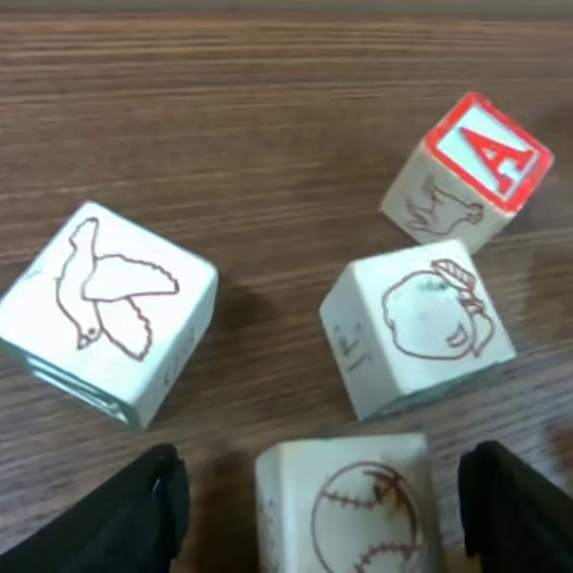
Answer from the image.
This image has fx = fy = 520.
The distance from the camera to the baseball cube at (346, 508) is 9cm.
